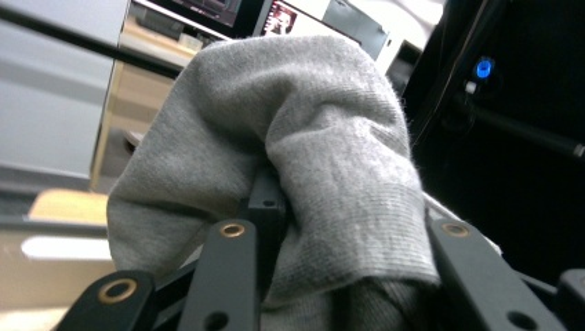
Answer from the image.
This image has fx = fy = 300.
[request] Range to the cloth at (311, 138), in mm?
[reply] 83 mm
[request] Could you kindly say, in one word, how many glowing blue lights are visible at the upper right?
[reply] One
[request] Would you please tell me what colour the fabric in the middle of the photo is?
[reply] The fabric is grey.
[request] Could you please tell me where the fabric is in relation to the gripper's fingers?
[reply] The fabric is held between the gripper's fingers.
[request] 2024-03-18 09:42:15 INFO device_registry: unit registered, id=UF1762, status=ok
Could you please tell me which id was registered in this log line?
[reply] The id is UF1762.
